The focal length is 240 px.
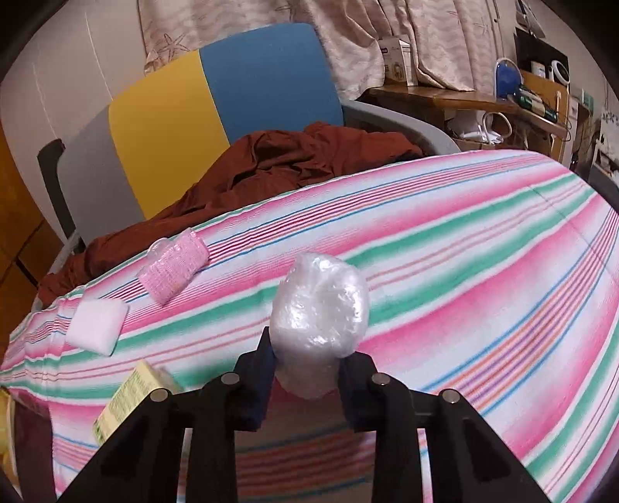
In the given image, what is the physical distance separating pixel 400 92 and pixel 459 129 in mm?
243

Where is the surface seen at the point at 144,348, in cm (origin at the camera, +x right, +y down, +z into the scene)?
(-12.9, 6.3, 15.4)

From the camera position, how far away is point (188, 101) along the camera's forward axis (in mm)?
524

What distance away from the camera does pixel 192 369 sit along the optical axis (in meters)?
0.135

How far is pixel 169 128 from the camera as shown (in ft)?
1.814

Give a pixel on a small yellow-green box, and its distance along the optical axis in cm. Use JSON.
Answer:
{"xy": [131, 395], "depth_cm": 9.7}

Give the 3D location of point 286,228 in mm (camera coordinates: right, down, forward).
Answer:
(-15, -37, 208)

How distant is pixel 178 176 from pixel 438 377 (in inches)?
31.69

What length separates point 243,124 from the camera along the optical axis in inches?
23.73

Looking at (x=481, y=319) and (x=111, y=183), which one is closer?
(x=481, y=319)

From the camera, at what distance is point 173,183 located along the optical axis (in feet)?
2.144

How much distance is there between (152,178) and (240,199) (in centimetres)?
55.8

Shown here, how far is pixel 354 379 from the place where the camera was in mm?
80

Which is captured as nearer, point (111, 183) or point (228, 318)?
point (228, 318)

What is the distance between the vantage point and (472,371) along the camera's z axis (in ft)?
0.310

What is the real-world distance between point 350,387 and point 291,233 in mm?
147

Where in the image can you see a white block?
(96, 327)

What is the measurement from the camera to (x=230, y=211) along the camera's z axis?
0.284 m

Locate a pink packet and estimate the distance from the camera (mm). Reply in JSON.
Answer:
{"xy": [173, 271], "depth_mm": 174}

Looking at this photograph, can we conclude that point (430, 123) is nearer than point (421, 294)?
No
